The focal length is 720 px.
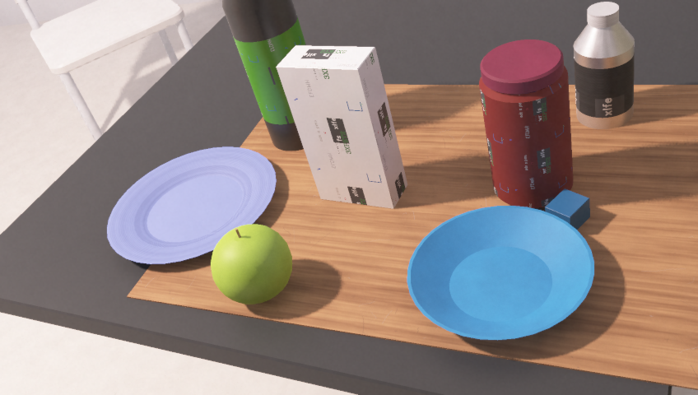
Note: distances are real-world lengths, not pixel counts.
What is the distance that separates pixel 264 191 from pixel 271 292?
174 millimetres

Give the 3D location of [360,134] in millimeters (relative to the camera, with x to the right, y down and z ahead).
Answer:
(11, -61, 699)

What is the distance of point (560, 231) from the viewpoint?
2.108 ft

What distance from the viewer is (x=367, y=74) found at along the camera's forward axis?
664 millimetres

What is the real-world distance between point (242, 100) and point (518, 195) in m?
0.465

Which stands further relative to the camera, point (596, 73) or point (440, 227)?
point (596, 73)

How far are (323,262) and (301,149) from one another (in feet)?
0.674

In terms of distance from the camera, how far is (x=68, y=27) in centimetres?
234.6

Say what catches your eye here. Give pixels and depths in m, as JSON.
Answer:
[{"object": "jar", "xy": [527, 122], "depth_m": 0.631}, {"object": "box", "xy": [345, 123], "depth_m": 0.698}, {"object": "plate", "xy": [190, 204], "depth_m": 0.835}, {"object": "bottle", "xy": [604, 69], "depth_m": 0.724}]

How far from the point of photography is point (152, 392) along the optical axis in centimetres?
168.3

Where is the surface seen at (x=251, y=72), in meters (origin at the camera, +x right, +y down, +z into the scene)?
(-0.111, -0.142, 0.820)

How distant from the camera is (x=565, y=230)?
2.098ft

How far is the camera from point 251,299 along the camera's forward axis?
659mm

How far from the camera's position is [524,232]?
66.4cm

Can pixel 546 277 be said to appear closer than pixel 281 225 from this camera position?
Yes

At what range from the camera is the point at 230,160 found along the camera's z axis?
2.867 feet

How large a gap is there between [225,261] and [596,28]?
1.404 ft

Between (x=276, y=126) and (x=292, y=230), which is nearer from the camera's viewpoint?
(x=292, y=230)
